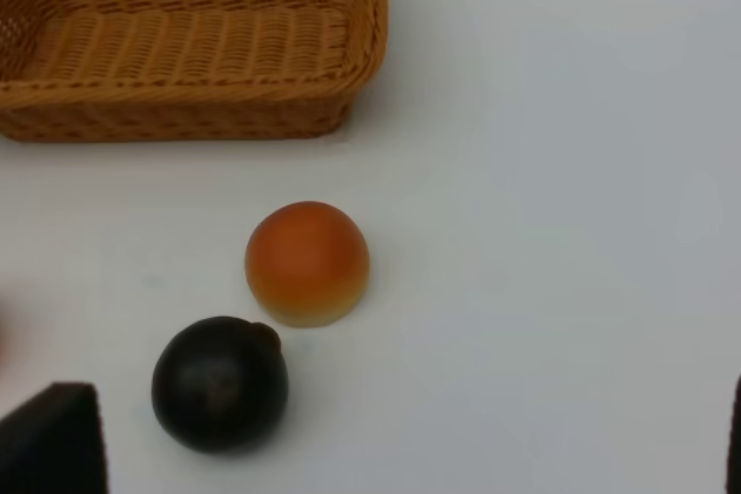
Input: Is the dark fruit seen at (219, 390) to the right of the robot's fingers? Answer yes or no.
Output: no
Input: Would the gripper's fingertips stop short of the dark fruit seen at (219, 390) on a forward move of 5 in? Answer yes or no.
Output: yes
